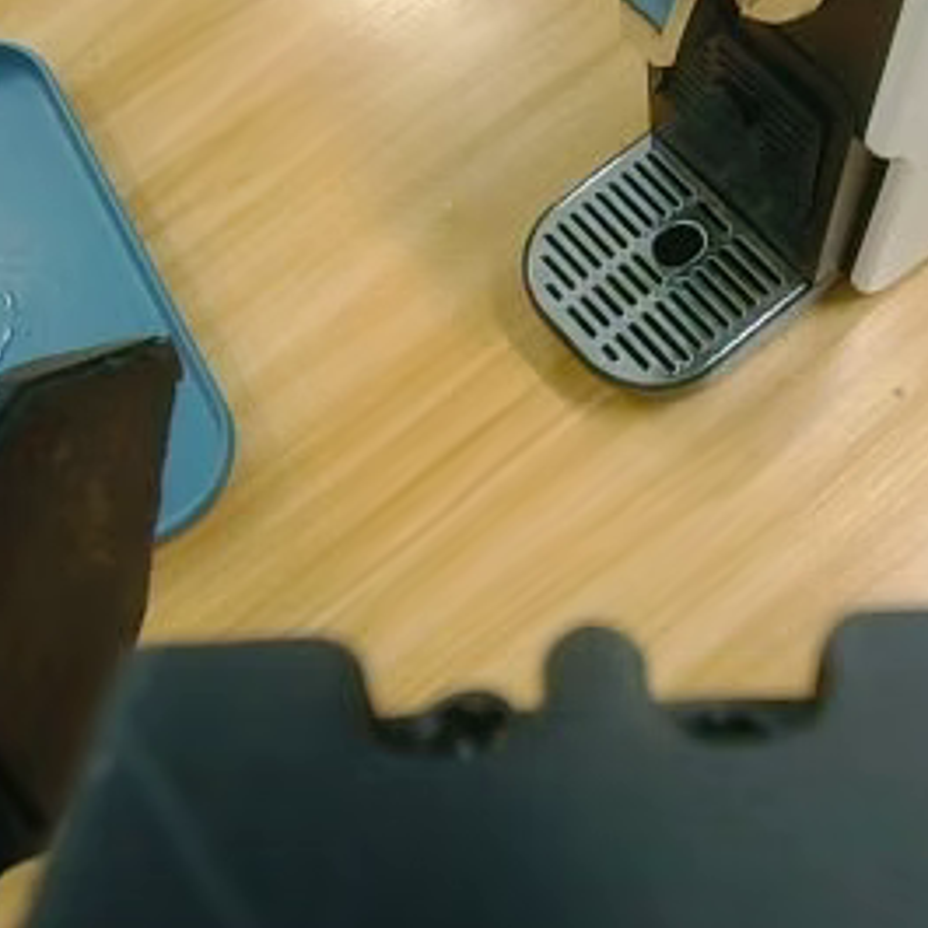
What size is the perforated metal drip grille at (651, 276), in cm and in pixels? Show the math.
Real span ≈ 8.0 cm
Opposite edges: (571, 196), (727, 352)
Span in the image = √((727 - 571)² + (352 - 196)²) = 221 px
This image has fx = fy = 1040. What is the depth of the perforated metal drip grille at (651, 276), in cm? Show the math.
Distance from the camera = focal length · real span / span in the image = 1040 · 8.0 / 221 = 37.6 cm
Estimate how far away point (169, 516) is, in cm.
36.2
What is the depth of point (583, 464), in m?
0.36
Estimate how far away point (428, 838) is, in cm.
4.9
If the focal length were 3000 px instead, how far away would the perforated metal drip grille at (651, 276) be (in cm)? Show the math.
Distance from the camera = focal length · real span / span in the image = 3000 · 8.0 / 221 = 108.6 cm
